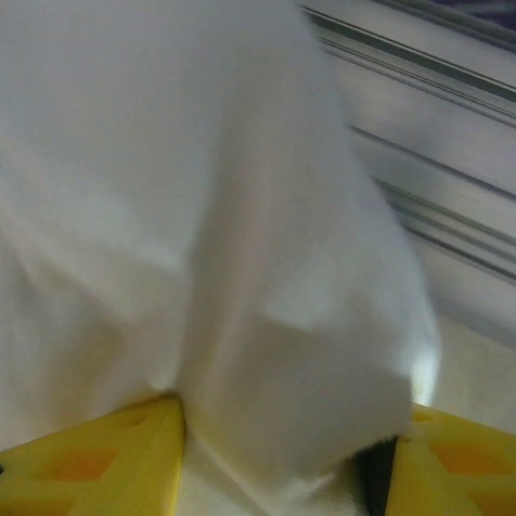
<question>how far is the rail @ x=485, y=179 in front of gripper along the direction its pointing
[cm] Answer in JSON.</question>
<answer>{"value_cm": 2.5}</answer>
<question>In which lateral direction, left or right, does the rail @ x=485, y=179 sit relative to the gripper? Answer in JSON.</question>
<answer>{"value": "right"}</answer>
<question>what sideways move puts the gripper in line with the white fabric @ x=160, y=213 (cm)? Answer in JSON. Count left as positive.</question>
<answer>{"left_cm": 2.8}</answer>
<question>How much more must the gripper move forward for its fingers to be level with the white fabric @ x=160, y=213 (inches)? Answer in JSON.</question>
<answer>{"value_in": 1.3}</answer>
